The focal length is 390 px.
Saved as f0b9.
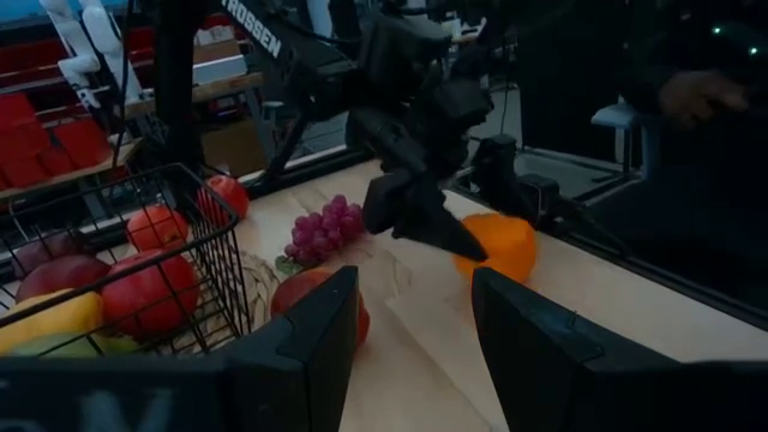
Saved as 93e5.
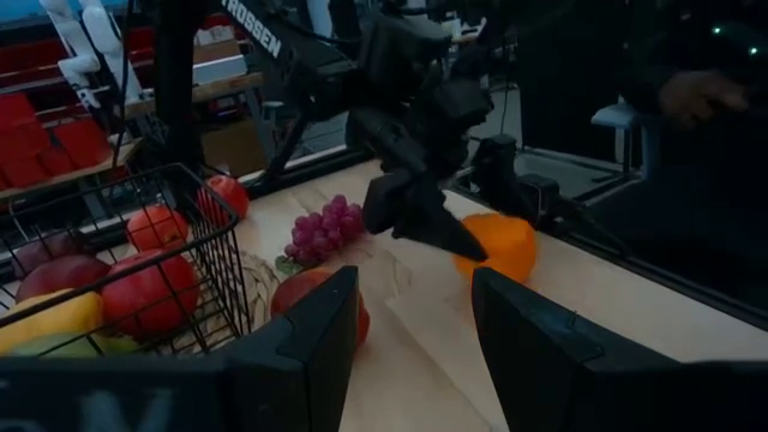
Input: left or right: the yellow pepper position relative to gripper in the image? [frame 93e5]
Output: left
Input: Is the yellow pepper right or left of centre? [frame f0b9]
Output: left
